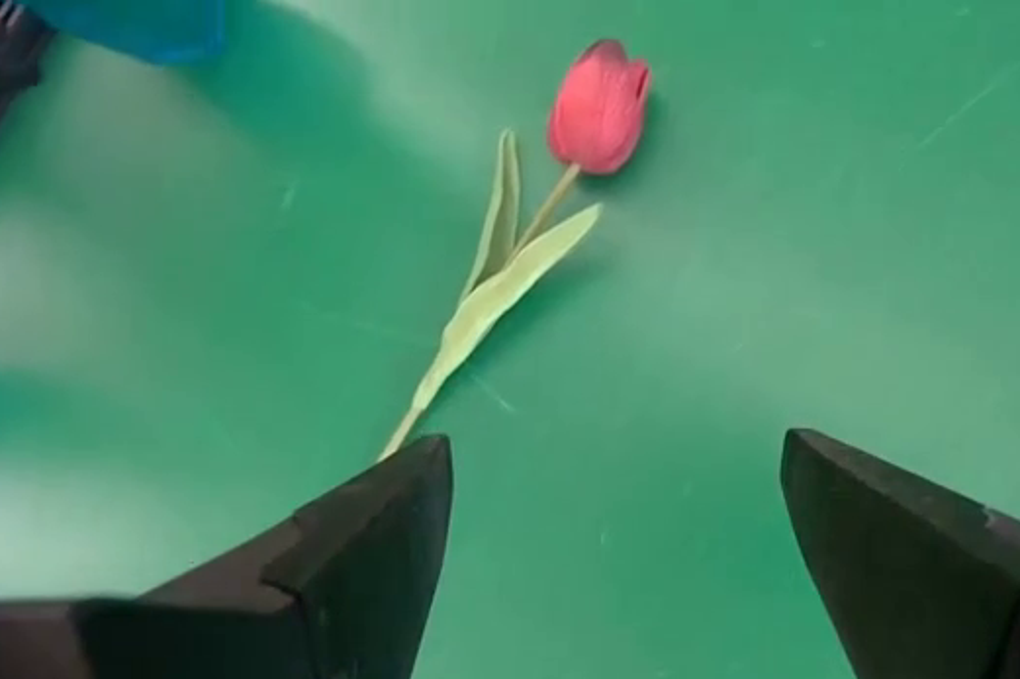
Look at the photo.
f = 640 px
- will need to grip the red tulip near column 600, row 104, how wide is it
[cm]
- About 3.2 centimeters.
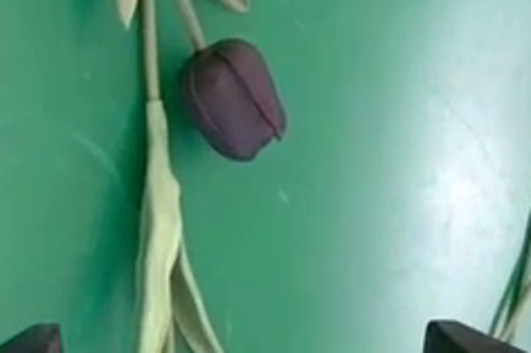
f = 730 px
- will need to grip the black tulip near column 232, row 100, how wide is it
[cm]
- About 3.3 centimeters.
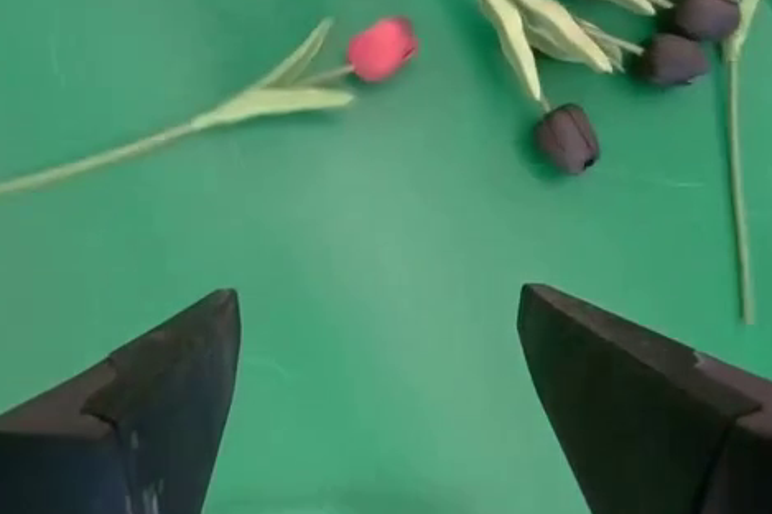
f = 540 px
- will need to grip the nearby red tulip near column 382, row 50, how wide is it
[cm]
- About 3.1 centimeters.
